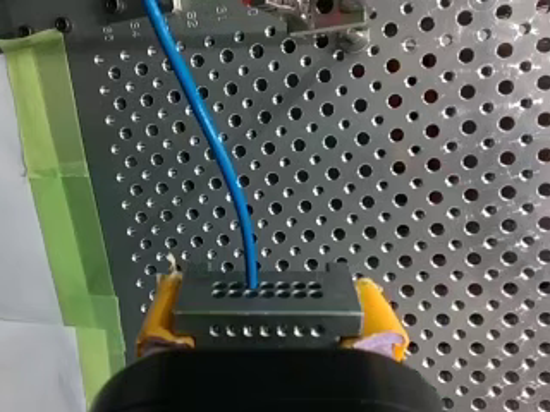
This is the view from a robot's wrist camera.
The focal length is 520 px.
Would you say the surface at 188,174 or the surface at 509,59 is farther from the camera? the surface at 188,174
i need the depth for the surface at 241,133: about 33.8 cm
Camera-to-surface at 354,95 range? about 31.7 cm
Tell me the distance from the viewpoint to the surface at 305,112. about 32.6 cm
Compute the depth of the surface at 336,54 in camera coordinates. about 31.5 cm
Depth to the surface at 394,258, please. about 33.3 cm
